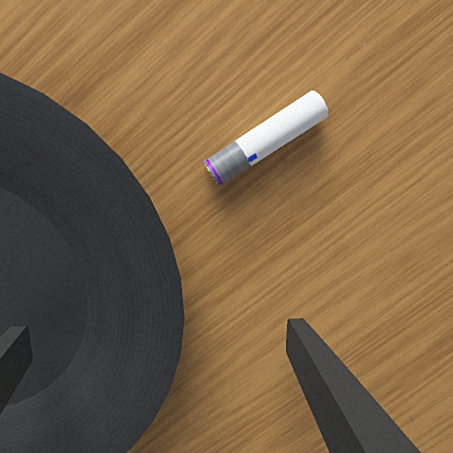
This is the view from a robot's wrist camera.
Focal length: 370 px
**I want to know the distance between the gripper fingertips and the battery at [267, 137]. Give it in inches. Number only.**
3.2

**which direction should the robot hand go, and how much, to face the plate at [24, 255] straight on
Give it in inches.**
2.0 left and 1.2 up

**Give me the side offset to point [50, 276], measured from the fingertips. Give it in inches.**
1.6 left

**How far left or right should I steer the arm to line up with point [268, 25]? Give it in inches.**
1.5 right

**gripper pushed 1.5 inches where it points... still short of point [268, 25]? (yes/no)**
no

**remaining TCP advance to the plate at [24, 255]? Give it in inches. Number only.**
0.4

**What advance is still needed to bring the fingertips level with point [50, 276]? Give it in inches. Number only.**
0.4

